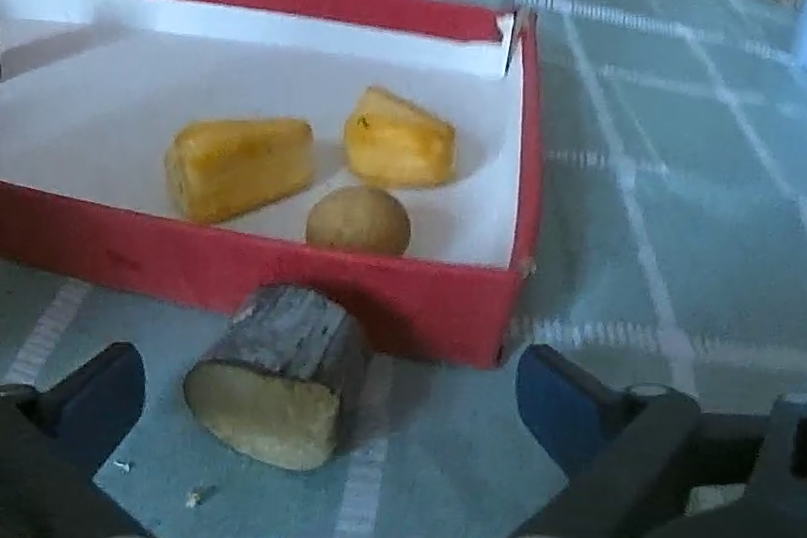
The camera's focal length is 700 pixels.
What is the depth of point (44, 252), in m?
0.19
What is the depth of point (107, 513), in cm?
6.3
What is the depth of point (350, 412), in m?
0.15
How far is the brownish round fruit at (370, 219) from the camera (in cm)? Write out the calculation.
Real size ≈ 2.9 cm
Edges: (309, 212), (410, 224)
Apparent size = √((410 - 309)² + (224 - 212)²) = 102 px
Distance = focal length × real size / apparent size = 700 × 2.9 / 102 = 19.9 cm
